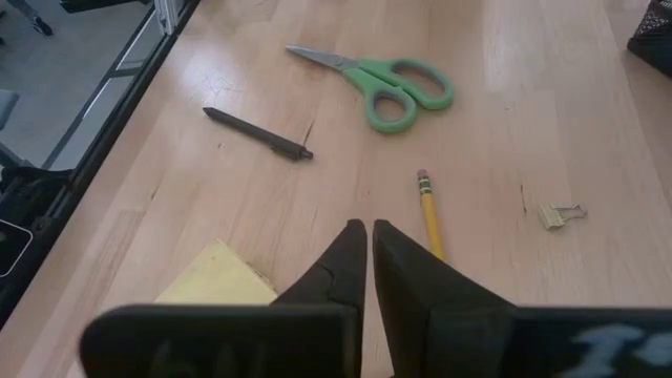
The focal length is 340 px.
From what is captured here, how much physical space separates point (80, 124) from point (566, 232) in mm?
2346

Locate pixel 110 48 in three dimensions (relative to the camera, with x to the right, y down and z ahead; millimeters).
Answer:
(-1508, -945, 2299)

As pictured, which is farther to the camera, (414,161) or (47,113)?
(47,113)

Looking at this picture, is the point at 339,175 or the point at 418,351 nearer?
the point at 418,351

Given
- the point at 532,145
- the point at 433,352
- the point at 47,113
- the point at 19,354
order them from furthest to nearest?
the point at 47,113 → the point at 19,354 → the point at 532,145 → the point at 433,352

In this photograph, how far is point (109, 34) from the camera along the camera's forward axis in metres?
2.424

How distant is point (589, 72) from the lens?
10.18 inches

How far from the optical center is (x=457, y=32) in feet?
1.049

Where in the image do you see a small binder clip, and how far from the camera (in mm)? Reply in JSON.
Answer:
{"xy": [561, 215], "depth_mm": 211}

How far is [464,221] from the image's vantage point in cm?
22.6

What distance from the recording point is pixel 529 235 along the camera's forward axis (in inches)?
8.28

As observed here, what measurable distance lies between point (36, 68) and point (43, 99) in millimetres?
484

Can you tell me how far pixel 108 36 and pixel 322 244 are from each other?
290.5 centimetres

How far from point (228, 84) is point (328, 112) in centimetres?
13.5

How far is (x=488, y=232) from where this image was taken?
218mm

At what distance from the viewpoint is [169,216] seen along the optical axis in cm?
29.8

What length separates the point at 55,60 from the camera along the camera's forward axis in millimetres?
2433

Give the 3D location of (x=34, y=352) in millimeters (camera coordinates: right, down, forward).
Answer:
(-230, 125, 262)
